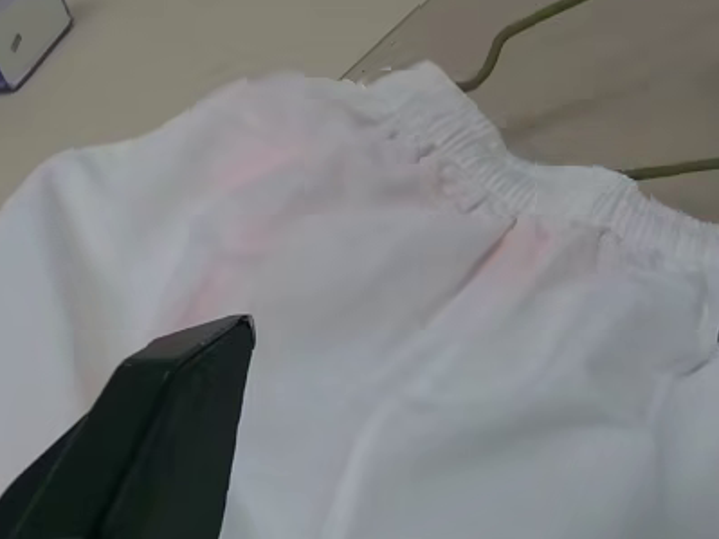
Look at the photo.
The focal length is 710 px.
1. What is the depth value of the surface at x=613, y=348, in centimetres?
21.2cm
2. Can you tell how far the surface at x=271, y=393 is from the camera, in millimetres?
221mm
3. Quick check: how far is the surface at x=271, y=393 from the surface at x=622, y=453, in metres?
0.105m
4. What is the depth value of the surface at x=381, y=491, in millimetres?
194mm
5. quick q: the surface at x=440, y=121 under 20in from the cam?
Yes
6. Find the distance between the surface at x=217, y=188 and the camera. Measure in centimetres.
29.2cm
